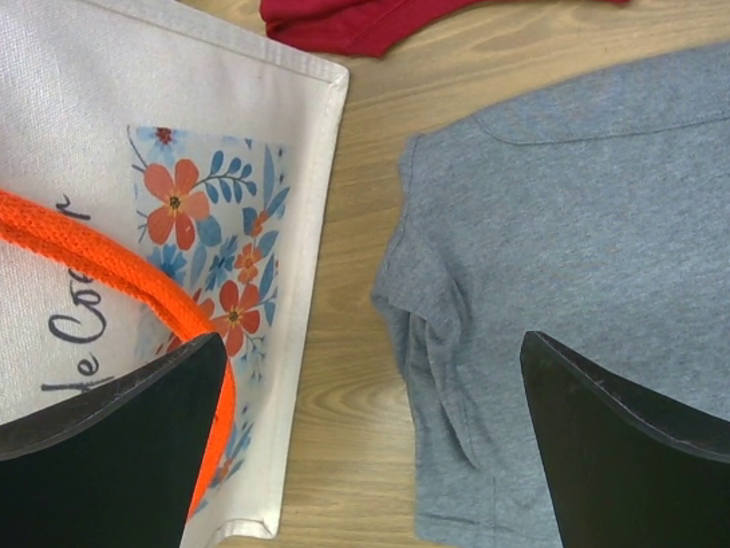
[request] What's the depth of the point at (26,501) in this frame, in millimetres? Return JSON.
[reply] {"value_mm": 71}
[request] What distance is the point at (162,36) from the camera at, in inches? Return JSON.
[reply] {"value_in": 9.0}
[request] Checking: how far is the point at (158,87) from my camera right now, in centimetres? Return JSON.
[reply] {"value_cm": 22.5}
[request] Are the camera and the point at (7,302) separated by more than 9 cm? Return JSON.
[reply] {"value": true}
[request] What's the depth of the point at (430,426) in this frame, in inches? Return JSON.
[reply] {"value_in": 12.6}
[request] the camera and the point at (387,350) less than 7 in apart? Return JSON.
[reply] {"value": false}
